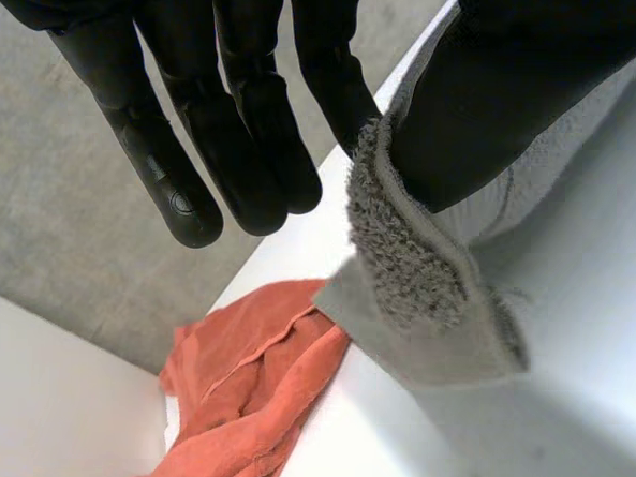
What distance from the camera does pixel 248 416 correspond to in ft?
1.314

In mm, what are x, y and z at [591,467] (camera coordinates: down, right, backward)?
(115, 137, -211)

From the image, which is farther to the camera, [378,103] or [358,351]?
[378,103]

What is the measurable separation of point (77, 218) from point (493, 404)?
0.638m

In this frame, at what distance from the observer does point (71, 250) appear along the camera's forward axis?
0.657m

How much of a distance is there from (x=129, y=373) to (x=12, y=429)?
0.836ft

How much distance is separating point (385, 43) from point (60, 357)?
0.752m

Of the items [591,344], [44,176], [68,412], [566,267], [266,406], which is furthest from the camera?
[44,176]

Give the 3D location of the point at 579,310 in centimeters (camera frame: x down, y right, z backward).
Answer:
(4.4, 16.1, -26.1)

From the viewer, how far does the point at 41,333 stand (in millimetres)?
614

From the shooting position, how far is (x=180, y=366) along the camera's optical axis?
60.2 cm

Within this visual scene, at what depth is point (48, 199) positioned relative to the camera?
2.068 feet

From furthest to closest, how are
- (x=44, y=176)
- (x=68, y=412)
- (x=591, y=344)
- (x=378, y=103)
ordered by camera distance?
(x=378, y=103)
(x=44, y=176)
(x=68, y=412)
(x=591, y=344)

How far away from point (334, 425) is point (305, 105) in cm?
55.9

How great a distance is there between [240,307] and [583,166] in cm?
43.4

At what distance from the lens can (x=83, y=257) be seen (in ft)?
2.183

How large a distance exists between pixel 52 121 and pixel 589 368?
27.76 inches

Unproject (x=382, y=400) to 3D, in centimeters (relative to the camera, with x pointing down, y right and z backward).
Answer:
(12.8, 5.1, -33.2)

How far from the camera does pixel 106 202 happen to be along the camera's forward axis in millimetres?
661

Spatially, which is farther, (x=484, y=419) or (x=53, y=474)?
(x=53, y=474)

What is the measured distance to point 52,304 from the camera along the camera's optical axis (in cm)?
66.4

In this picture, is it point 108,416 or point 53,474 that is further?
point 108,416

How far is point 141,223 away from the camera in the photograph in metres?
0.688
